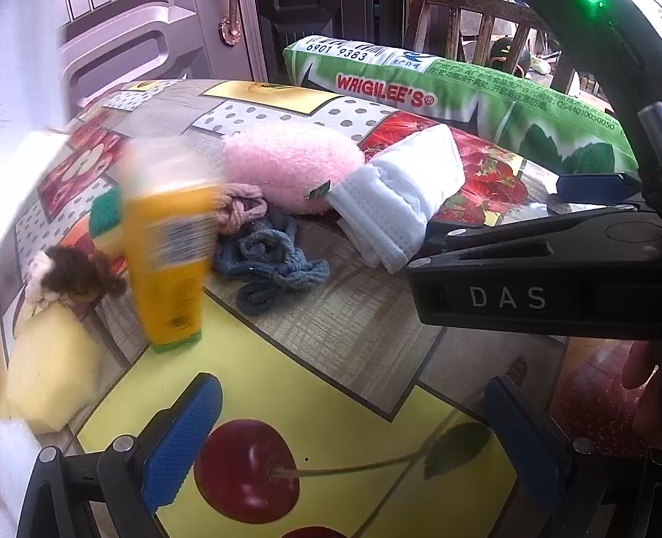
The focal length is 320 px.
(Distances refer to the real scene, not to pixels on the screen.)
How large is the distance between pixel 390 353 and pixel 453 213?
8.9 centimetres

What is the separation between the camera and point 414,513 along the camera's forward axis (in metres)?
0.078

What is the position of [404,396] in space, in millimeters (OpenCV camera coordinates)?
(27, 46, 106)

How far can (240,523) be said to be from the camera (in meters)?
0.078

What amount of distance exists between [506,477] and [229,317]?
0.129m

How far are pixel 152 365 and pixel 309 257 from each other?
8.9 cm

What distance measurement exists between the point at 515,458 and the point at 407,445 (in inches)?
1.50

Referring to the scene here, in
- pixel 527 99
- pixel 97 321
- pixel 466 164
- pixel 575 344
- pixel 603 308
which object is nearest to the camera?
pixel 603 308

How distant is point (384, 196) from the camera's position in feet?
0.417

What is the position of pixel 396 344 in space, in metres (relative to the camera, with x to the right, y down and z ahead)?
(0.026, 0.029, 0.119)

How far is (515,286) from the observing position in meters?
0.068

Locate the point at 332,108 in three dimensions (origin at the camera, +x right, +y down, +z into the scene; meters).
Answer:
(0.000, -0.130, 0.232)

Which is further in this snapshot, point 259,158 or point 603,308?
point 259,158

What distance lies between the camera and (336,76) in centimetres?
46.2

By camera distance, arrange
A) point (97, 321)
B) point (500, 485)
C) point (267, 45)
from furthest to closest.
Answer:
point (267, 45) > point (97, 321) > point (500, 485)

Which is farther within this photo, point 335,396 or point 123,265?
point 123,265

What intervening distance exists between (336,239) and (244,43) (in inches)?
39.97

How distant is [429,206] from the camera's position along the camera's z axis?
0.428 feet

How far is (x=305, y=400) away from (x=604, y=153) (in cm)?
38.7

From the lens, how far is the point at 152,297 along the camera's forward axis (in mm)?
100

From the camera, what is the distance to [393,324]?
0.125 meters

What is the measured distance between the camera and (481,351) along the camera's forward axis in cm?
11.3

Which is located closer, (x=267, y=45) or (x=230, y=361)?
(x=230, y=361)
